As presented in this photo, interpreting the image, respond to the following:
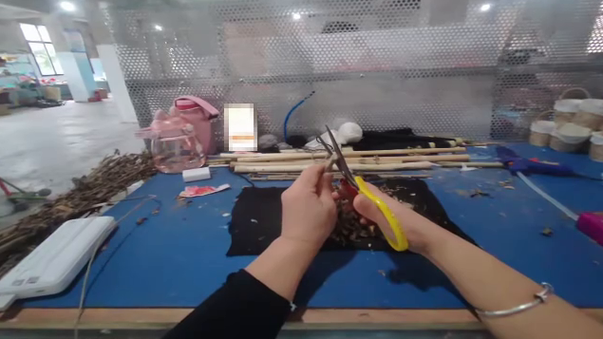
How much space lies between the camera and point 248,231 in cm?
45.6

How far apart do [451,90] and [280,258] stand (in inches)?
30.25

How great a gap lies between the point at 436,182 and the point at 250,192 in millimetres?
355

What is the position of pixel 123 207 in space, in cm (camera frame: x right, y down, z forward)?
(-31.3, 8.7, 54.0)

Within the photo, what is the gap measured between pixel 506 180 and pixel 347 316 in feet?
1.506

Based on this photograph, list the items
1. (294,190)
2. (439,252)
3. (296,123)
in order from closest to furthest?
(439,252) < (294,190) < (296,123)

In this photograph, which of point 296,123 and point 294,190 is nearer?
point 294,190

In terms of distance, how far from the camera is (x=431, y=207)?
494mm

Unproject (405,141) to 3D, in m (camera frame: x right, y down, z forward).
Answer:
(0.263, -0.097, 0.743)

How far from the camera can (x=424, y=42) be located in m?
0.687

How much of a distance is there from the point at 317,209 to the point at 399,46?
62.0cm

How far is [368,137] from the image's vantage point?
77.1 centimetres

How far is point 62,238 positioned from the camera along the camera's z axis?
1.372ft

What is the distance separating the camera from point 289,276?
1.014 feet

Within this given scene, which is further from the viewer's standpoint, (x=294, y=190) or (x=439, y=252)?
(x=294, y=190)

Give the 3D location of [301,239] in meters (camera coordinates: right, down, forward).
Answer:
(0.001, 0.096, 0.332)

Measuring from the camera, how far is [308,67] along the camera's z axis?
28.40 inches

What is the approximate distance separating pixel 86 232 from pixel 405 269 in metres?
0.424

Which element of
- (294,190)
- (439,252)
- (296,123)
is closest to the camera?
(439,252)

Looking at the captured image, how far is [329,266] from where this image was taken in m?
0.377

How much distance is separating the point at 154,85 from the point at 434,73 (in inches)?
29.06

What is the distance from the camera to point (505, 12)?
5628 millimetres
